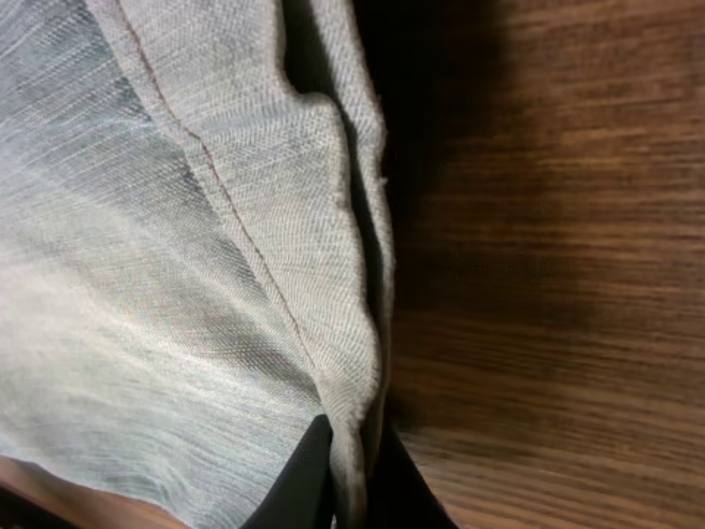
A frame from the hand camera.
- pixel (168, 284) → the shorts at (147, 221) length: 1.8 cm
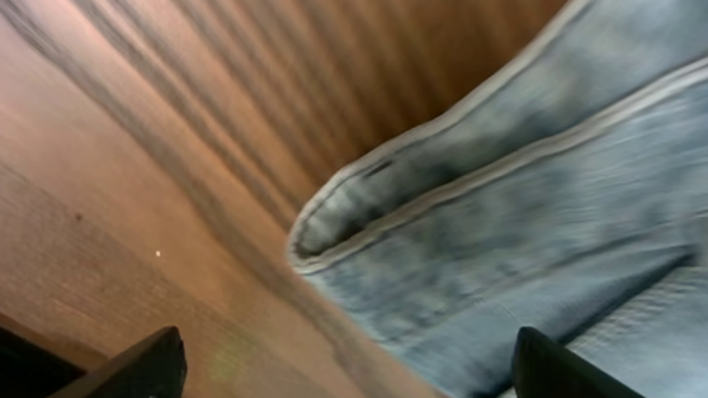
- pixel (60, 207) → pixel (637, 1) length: 16.4 cm
